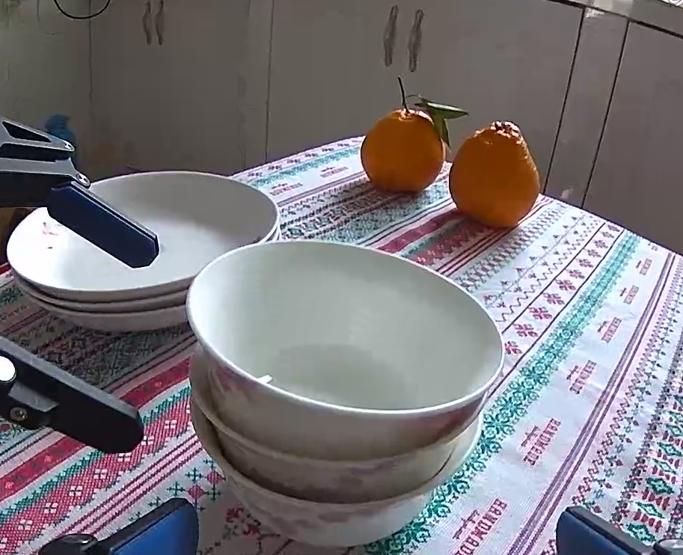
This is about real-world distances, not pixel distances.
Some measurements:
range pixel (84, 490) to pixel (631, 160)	1062 millimeters.
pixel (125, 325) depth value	289 millimeters.
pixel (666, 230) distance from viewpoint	974 millimeters.
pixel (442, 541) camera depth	209 millimeters.
